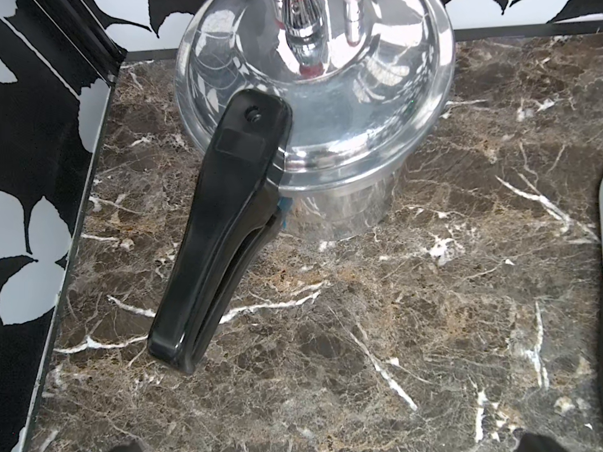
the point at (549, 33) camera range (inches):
17.1
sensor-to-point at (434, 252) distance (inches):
14.3
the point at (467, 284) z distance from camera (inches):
13.7
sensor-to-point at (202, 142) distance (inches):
10.3
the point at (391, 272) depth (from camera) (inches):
14.4
